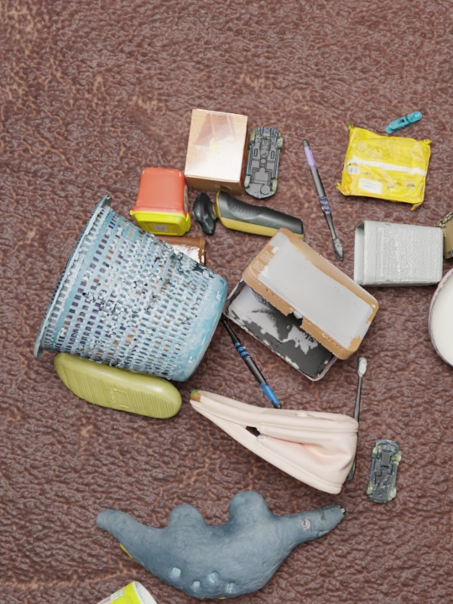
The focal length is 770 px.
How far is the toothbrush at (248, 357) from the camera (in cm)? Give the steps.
Edges: (221, 318), (279, 408)
Real size parallel to the image plane: about 15.7 cm
Size in the image = sqrt((279 - 221)^2 + (408 - 318)^2) = 107 px
Depth = focal length * real size / size in the image = 770 * 15.7 / 107 = 113.0 cm
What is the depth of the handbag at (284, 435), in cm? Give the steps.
Edges: (189, 403), (357, 431)
Real size parallel to the image plane: about 23.0 cm
Size in the image = sqrt((357 - 189)^2 + (431 - 403)^2) = 170 px
Depth = focal length * real size / size in the image = 770 * 23.0 / 170 = 104.2 cm
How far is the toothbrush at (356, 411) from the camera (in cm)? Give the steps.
Edges: (363, 357), (348, 480)
Real size parallel to the image plane: about 18.1 cm
Size in the image = sqrt((363 - 348)^2 + (480 - 357)^2) = 124 px
Depth = focal length * real size / size in the image = 770 * 18.1 / 124 = 112.4 cm
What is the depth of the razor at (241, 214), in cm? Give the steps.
Edges: (194, 217), (302, 221)
Real size parallel to the image plane: about 15.7 cm
Size in the image = sqrt((302 - 194)^2 + (221 - 217)^2) = 108 px
Depth = focal length * real size / size in the image = 770 * 15.7 / 108 = 111.9 cm
